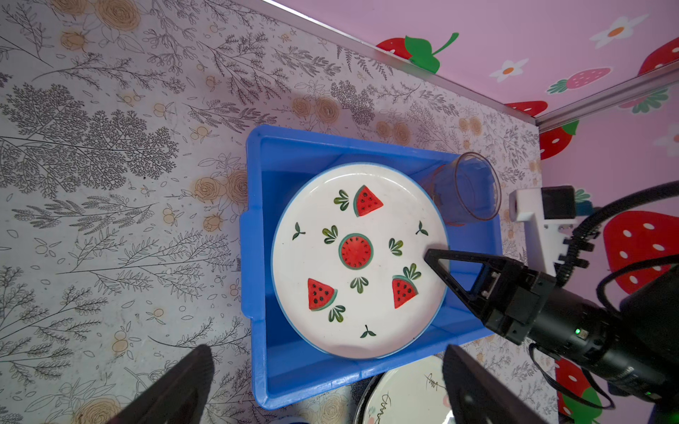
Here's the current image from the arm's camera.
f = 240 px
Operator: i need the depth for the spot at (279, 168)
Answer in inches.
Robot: 12.2 inches or so.
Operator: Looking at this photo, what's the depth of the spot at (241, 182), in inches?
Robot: Close to 12.1 inches.
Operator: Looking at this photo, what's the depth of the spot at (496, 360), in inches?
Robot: Estimated at 19.3 inches.
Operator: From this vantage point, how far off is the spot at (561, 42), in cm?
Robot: Estimated at 43.1 centimeters.
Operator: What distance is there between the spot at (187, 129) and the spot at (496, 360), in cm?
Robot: I get 66.8 centimeters.
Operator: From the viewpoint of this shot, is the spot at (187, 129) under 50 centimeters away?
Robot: Yes.
